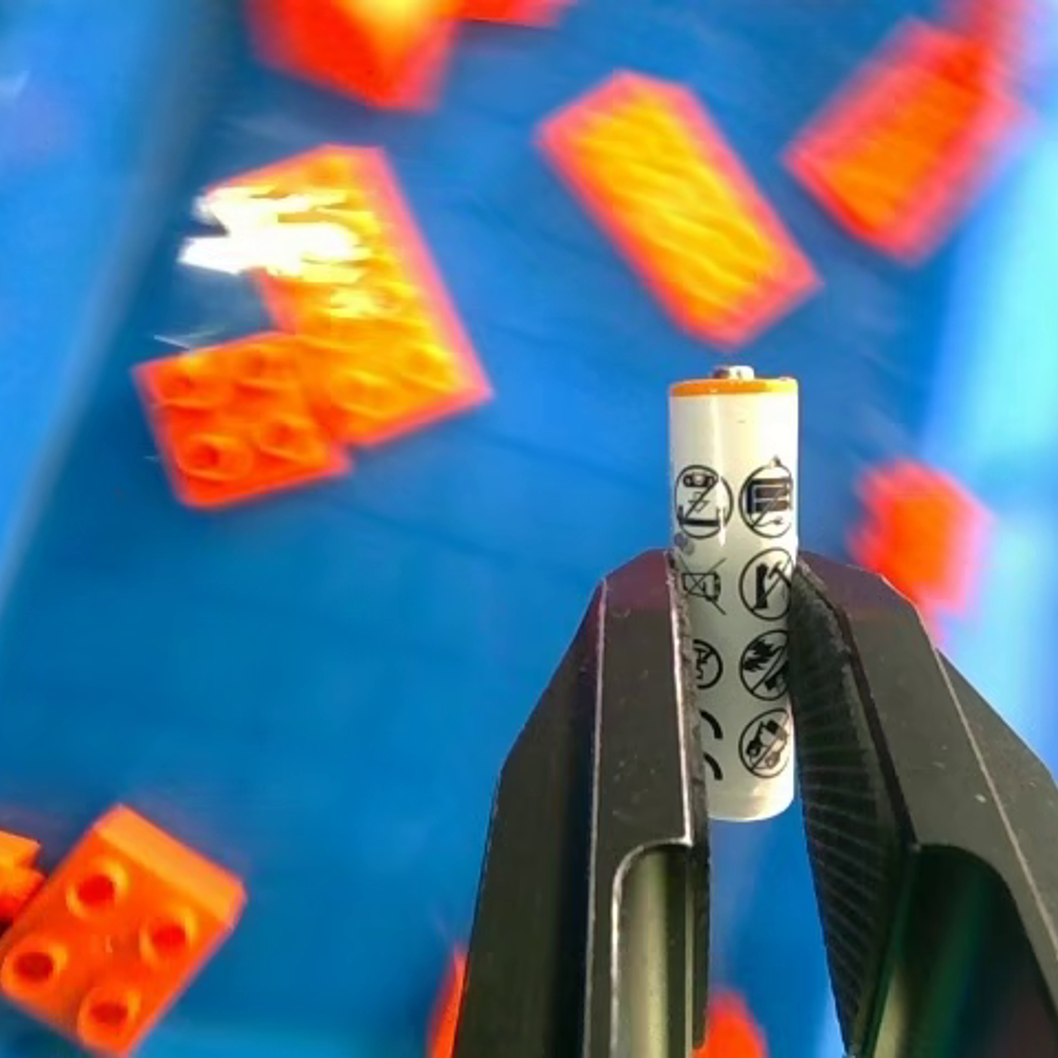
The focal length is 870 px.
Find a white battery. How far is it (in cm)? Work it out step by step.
Location: (732, 419)
Edges: (733, 369), (733, 818)
Size in the image = 818 − 369 = 449 px
Physical size ≈ 5.0 cm
Distance from the camera = focal length × physical size ÷ size in the image = 870 × 5.0 ÷ 449 = 9.7 cm
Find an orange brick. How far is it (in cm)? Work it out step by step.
Location: (131, 915)
Edges: (46, 882), (181, 989)
Size in the image = √((181 − 46)² + (989 − 882)²) = 172 px
Physical size ≈ 3.0 cm
Distance from the camera = focal length × physical size ÷ size in the image = 870 × 3.0 ÷ 172 = 15.2 cm
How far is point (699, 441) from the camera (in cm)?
9.5
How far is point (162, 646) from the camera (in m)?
0.17
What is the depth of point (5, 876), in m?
0.15
